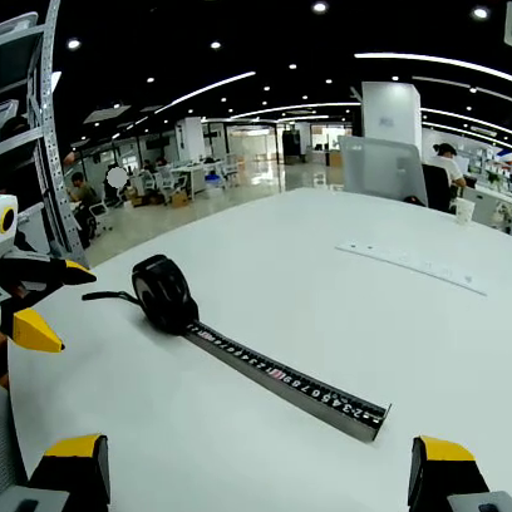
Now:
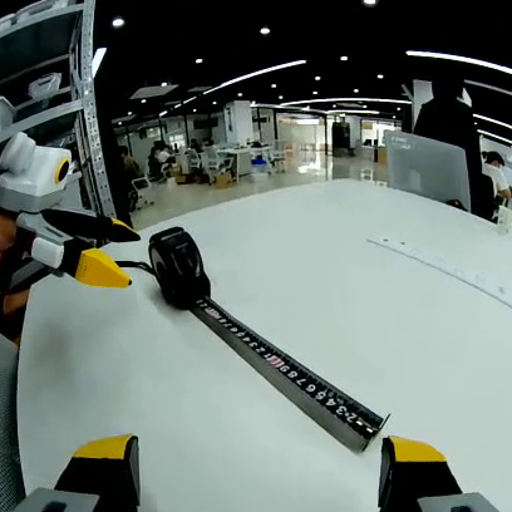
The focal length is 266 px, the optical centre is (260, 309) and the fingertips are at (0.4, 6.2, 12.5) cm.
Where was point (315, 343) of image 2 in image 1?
[308, 351]
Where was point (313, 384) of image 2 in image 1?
[317, 389]
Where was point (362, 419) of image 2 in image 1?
[368, 413]
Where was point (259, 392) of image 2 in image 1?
[266, 404]
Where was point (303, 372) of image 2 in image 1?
[305, 380]
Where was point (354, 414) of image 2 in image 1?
[359, 410]
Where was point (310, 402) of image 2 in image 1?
[317, 405]
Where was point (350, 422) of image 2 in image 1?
[358, 417]
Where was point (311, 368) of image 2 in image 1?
[313, 375]
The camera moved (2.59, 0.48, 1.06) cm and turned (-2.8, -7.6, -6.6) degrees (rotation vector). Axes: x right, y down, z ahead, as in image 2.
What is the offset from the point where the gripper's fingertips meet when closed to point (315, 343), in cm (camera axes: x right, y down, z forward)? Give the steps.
Match in image 1: (308, 351)
Lens distortion: small
With the camera's turn undone = (308, 351) rotated by (2.8, 7.6, 6.6) degrees = (340, 346)
Shift in x = 340 - 315 = 25 px
Pixels from centre = 340 - 260 = 80 px
Depth = (focal length * move right - pixels from centre * move ahead) / shift = (266 * 2.59 - 80 * 1.06) / 25 = (688.94 - 84.8) / 25 = 604.14 / 25 = 24.2 cm
Right of the camera = (x - centre x) * depth / focal length = (315 - 260) * 24.2 / 266 = 5.0 cm
Down from the camera = (y - centre y) * depth / focal length = (343 - 309) * 24.2 / 266 = 3.1 cm
Offset = (right, down, depth) - fingertips = (5.0, 3.1, 24.2) - (0.4, 6.2, 12.5) = (4.6, -3.1, 11.7) cm
Between the fingers? no
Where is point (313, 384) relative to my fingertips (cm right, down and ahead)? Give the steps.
Match in image 1: (317, 389)
Lens distortion: small
With the camera's turn undone = (317, 389) rotated by (2.8, 7.6, 6.6) degrees = (345, 386)
Shift in x = 345 - 313 = 32 px
Pixels from centre = 345 - 260 = 85 px
Depth = (focal length * move right - pixels from centre * move ahead) / shift = (266 * 2.59 - 85 * 1.06) / 32 = (688.94 - 90.1) / 32 = 598.84 / 32 = 18.7 cm
Right of the camera ~ 3.8 cm
Down from the camera ~ 5.5 cm
Offset = (right, down, depth) - fingertips = (3.8, 5.5, 18.7) - (0.4, 6.2, 12.5) = (3.4, -0.7, 6.2) cm
Between the fingers? no
